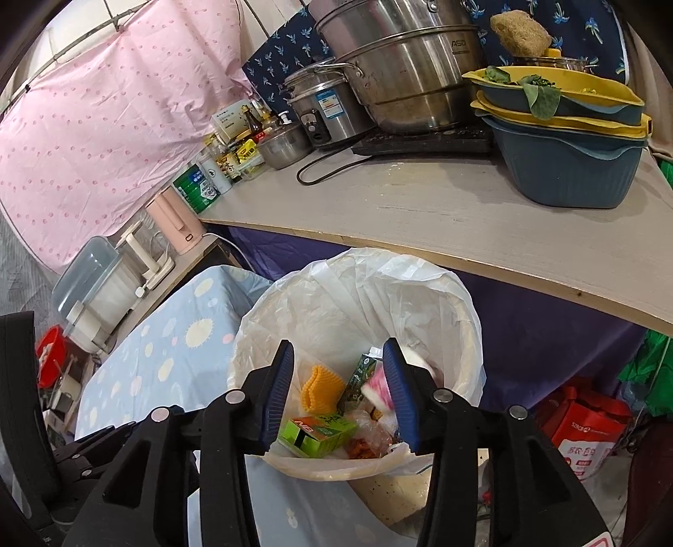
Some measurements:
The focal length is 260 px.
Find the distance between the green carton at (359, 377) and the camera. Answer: 377 mm
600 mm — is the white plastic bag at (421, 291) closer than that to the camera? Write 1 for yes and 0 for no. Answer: 1
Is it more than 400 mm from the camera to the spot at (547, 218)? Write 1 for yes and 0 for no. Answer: 0
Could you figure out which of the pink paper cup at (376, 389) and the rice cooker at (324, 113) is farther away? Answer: The rice cooker
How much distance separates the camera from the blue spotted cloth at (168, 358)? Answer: 370 mm
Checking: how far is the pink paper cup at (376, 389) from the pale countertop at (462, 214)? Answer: 234 mm
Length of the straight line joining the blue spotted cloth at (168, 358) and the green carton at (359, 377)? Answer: 327 mm
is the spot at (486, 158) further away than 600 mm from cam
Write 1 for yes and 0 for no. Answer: 0
